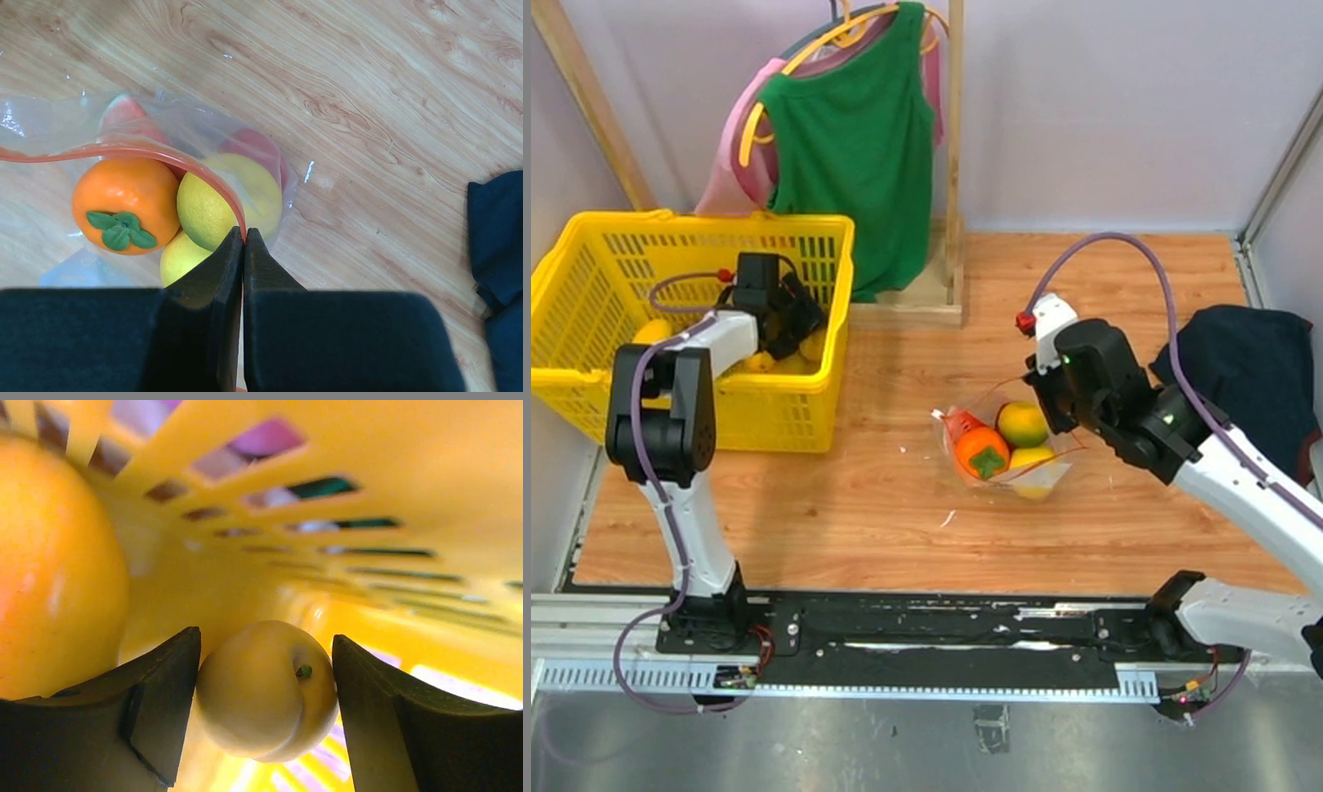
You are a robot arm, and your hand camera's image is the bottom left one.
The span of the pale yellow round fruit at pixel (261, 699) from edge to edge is 59 millimeters.
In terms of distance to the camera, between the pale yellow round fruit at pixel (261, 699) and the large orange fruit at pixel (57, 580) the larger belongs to the pale yellow round fruit.
